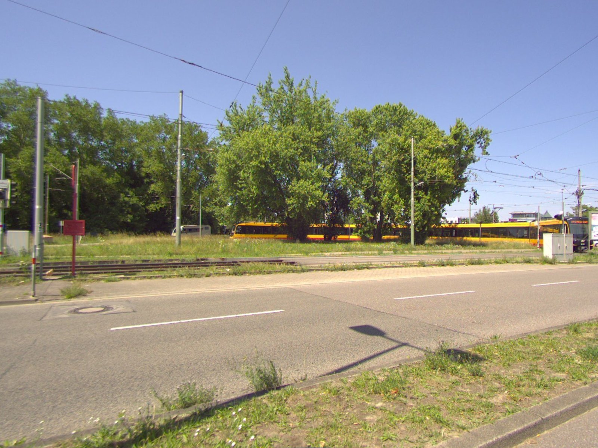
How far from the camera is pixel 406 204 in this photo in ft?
127

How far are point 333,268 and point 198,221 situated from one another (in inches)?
2635

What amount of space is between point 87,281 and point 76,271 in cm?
351

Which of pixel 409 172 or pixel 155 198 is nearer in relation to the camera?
pixel 409 172

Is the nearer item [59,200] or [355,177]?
[355,177]

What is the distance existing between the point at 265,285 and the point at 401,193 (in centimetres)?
3075

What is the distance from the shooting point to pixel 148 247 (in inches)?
910

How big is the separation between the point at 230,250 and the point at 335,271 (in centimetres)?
894

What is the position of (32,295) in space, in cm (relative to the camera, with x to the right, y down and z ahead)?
(-593, 153, 844)

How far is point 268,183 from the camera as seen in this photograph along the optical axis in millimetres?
41780

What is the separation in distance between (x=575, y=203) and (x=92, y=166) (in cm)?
7541

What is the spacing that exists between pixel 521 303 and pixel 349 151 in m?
44.7

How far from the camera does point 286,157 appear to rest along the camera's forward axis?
40174 millimetres

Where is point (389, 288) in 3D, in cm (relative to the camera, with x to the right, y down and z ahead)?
(251, 171, 1009)

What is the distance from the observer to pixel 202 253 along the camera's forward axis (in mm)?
19709

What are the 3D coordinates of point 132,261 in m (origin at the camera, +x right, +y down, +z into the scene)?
(-7.59, 1.66, 17.13)

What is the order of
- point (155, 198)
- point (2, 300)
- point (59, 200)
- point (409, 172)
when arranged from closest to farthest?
point (2, 300) < point (409, 172) < point (59, 200) < point (155, 198)

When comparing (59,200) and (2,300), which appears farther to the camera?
(59,200)

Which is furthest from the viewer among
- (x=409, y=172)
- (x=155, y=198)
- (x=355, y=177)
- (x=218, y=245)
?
(x=155, y=198)

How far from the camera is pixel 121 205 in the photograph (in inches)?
2607

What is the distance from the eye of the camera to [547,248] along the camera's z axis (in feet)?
71.3

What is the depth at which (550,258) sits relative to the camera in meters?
20.9

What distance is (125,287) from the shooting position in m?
9.72
